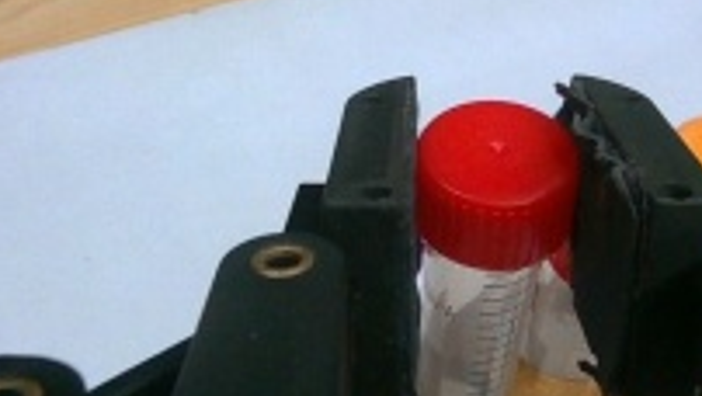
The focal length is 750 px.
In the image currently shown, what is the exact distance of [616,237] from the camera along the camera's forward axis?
0.259 ft

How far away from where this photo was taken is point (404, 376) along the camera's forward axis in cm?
8.3

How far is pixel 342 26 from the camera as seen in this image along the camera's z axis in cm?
36.4

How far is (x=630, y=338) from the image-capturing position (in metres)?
0.079

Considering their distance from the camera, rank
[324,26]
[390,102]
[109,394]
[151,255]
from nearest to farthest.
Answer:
1. [109,394]
2. [390,102]
3. [151,255]
4. [324,26]

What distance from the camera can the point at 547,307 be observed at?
0.403ft

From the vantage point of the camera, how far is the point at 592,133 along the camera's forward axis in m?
0.088

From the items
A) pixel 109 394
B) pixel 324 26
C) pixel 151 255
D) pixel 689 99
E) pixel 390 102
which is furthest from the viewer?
pixel 324 26

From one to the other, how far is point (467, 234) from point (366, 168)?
0.054 ft

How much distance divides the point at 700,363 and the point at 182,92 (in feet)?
0.931

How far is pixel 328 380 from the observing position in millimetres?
58

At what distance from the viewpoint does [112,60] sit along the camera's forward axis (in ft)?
1.138

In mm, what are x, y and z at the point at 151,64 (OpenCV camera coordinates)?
(-90, -61, 346)

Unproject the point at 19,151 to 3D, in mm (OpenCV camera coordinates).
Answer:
(-130, -19, 309)

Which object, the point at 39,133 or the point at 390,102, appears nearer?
the point at 390,102

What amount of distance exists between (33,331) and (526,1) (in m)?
0.269

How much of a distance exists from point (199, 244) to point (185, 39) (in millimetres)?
124

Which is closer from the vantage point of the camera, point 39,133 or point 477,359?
point 477,359

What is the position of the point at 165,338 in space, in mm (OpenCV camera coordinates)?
(-58, 44, 252)

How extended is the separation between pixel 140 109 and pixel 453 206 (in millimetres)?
260

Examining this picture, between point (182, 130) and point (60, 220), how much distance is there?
0.195 feet

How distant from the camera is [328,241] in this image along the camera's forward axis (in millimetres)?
74

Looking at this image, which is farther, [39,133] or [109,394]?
[39,133]
